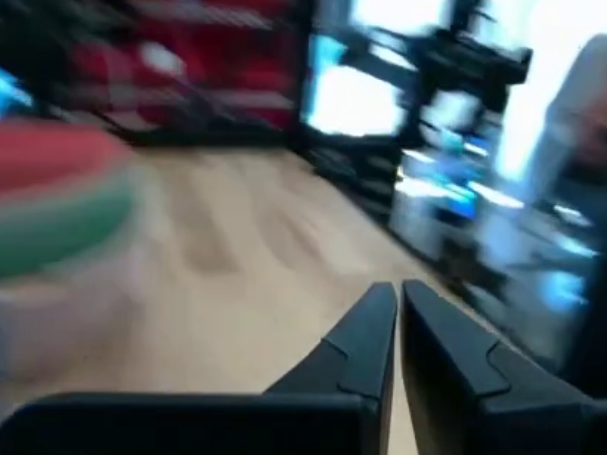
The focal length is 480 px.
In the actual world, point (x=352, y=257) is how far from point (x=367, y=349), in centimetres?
41.9 centimetres

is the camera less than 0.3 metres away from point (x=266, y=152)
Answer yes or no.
no

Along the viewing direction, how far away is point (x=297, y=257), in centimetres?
47.9 centimetres

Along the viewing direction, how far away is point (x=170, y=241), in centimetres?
49.0 centimetres

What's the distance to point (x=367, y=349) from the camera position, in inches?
2.8 inches

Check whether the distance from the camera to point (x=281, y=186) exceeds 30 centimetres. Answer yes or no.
yes

